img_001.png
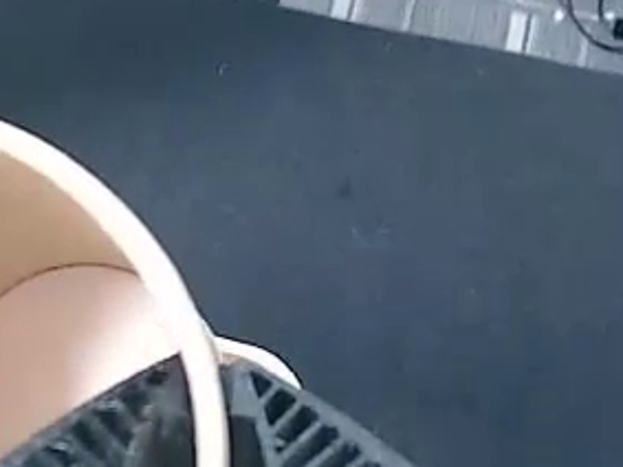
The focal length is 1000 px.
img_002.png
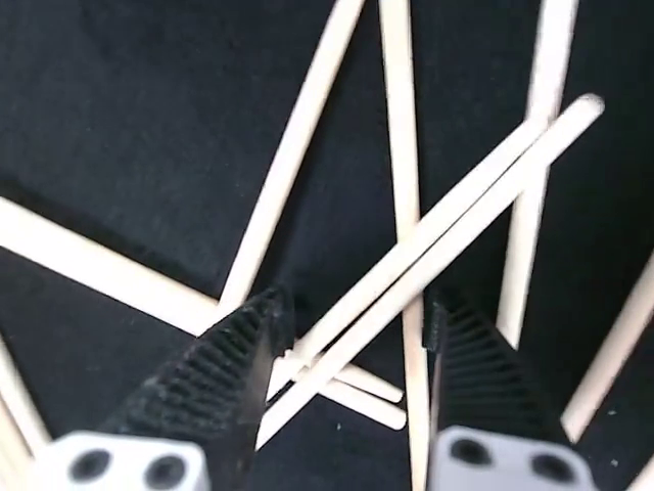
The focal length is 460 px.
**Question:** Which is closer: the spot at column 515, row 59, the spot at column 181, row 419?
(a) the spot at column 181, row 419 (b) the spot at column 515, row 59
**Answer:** (a)

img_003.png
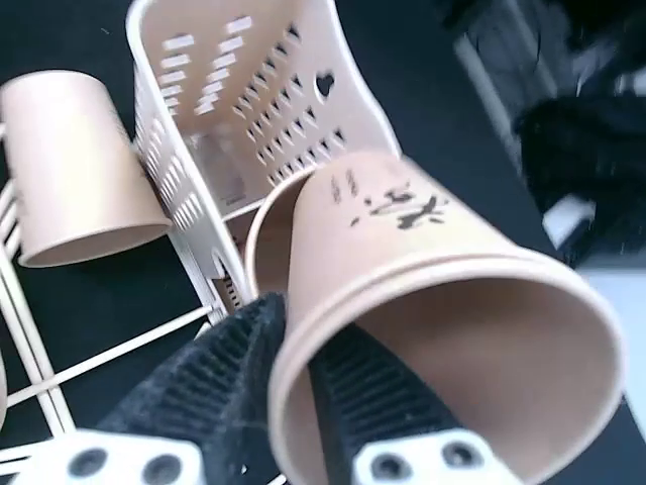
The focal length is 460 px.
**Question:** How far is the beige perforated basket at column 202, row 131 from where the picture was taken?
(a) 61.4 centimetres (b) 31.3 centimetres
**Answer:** (b)

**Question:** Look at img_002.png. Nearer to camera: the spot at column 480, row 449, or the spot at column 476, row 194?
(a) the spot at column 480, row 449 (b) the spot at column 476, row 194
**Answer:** (a)

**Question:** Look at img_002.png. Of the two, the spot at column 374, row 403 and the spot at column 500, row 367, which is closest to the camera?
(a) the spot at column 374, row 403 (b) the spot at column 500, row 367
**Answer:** (b)

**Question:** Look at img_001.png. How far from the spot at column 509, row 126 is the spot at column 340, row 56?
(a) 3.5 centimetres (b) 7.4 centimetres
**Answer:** (b)

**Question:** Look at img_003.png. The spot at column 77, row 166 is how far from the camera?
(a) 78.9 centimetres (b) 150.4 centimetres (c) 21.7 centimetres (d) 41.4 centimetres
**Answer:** (c)

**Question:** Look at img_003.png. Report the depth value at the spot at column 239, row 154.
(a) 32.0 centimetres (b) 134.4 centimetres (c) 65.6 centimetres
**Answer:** (a)

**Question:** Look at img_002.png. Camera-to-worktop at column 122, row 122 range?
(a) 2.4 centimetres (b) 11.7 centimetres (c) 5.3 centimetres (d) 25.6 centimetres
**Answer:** (b)

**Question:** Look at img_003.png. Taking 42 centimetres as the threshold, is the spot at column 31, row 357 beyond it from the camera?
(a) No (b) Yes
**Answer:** (a)

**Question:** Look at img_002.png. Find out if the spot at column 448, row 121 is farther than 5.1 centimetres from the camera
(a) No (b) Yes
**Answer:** (b)

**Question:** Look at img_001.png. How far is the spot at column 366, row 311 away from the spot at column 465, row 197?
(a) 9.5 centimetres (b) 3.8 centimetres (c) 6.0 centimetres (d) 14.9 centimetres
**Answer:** (c)

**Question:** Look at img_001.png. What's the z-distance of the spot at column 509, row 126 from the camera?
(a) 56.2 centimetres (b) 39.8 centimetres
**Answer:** (b)

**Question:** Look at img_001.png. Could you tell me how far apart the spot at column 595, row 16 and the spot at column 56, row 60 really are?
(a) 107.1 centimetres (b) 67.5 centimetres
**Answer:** (a)

